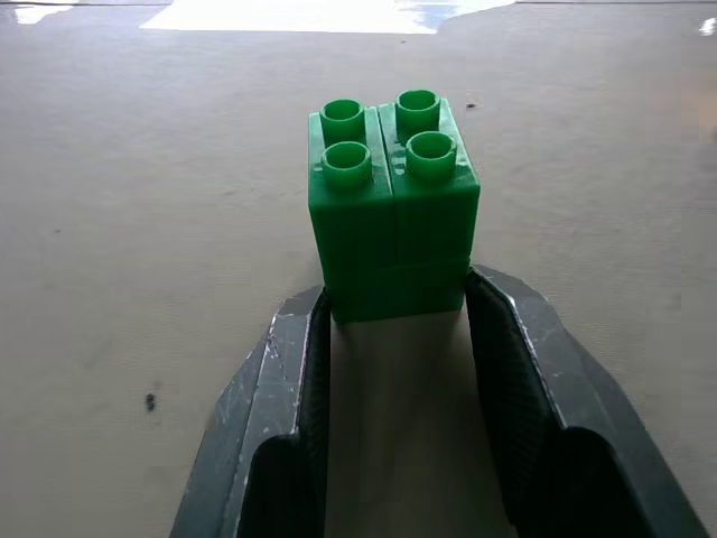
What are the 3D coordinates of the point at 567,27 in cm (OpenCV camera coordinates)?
(10.3, -12.0, 21.5)

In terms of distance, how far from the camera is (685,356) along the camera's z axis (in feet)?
0.30

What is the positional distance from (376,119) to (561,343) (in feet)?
0.20

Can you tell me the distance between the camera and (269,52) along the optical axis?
22.0 centimetres

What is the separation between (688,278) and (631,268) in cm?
1.3

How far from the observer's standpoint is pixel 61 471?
8.6 centimetres

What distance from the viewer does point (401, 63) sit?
0.20 meters

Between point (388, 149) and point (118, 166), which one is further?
point (118, 166)

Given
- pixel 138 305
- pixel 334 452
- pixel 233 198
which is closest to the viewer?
pixel 334 452

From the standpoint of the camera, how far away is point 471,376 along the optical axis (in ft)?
0.32

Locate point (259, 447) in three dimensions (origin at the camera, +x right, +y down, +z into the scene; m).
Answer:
(-0.013, 0.023, 0.056)

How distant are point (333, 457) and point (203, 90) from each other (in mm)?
176

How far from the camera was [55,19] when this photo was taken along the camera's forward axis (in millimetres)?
274

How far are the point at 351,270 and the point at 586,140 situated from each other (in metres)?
0.11

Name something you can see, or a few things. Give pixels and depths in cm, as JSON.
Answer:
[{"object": "green cube", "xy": [387, 209], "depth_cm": 8.1}]

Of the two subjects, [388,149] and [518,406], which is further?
[388,149]

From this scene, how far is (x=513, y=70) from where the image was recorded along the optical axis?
19.2 cm

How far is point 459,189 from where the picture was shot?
79 millimetres
